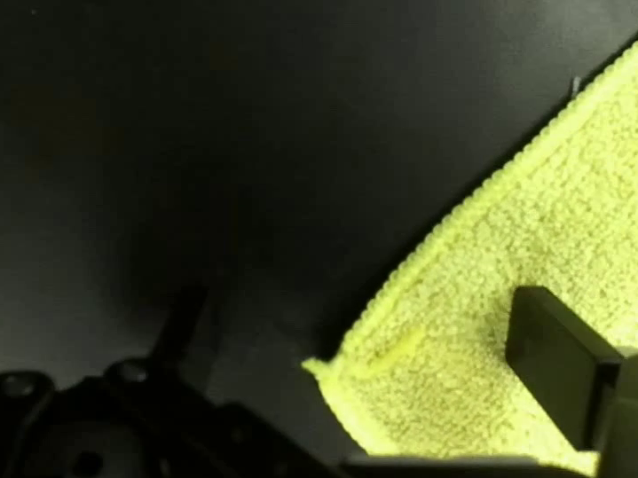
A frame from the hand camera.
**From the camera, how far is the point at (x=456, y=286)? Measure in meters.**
0.172

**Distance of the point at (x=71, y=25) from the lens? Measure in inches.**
5.7

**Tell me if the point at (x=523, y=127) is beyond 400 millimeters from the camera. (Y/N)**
N.

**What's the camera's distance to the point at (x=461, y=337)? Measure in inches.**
6.8

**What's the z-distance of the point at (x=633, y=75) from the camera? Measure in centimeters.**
17.1

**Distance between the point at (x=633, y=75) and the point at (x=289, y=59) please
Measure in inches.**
3.4

